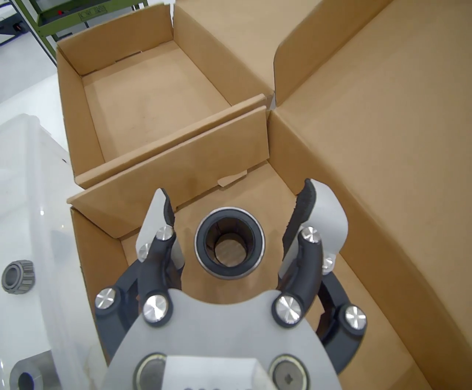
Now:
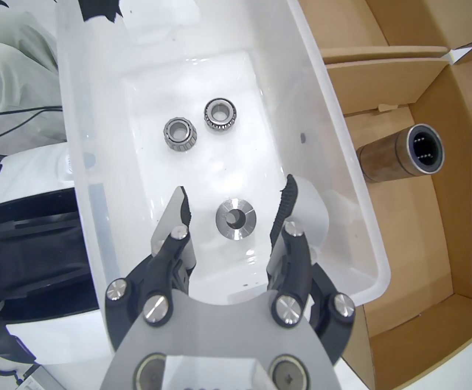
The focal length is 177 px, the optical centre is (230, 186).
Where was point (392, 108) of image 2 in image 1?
[240, 175]
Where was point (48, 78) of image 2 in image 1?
out of view
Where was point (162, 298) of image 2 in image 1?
on the gripper
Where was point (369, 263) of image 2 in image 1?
out of view
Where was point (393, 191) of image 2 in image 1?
[269, 278]
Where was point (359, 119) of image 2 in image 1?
[206, 201]
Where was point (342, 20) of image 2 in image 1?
[181, 108]
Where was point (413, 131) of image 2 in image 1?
[205, 223]
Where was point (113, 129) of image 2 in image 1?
out of view
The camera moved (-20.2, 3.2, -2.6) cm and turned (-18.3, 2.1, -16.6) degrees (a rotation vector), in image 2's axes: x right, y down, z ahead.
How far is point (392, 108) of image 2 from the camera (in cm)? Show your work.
In image 1: (240, 175)
Lens distortion: too large to triangulate
Depth ≈ 22.1 cm
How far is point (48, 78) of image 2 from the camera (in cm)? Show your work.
In image 1: out of view, so can't triangulate
Depth ≈ 41.0 cm
